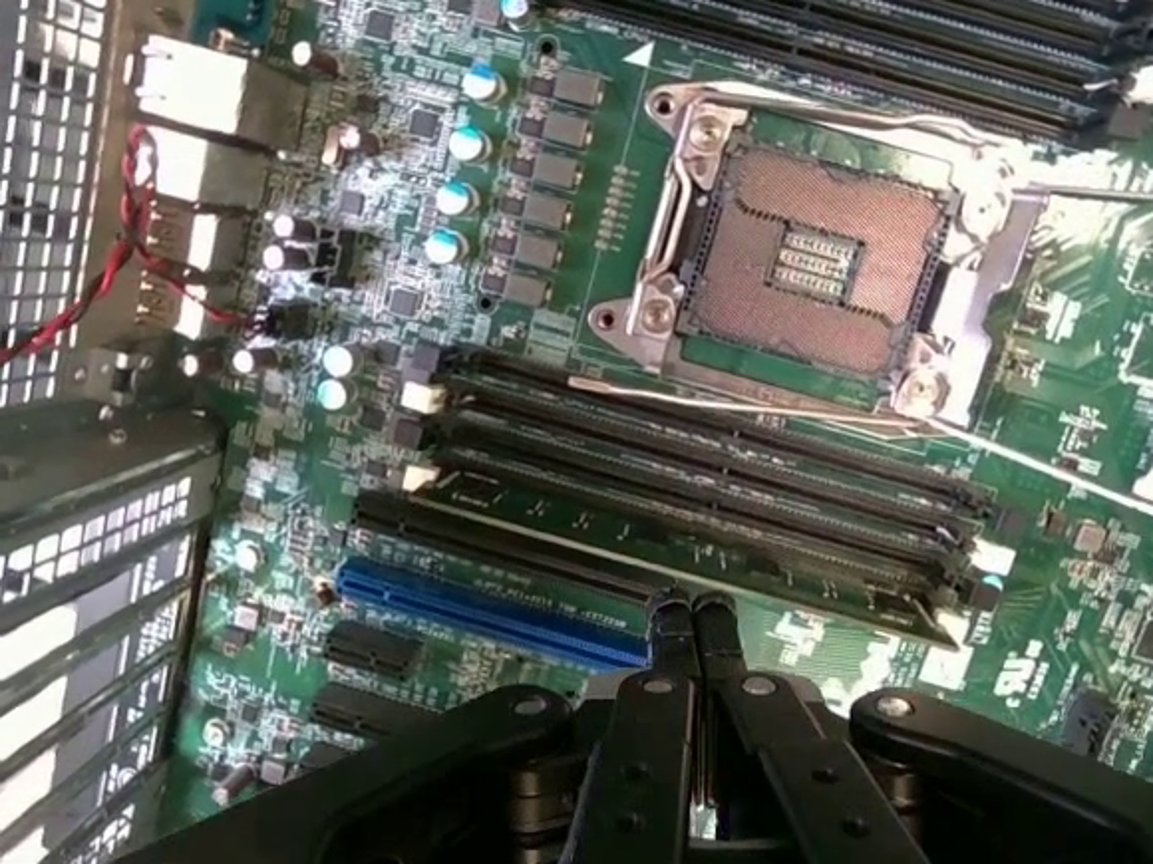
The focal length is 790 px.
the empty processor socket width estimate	6 cm
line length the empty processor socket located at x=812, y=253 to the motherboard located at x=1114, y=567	12 cm
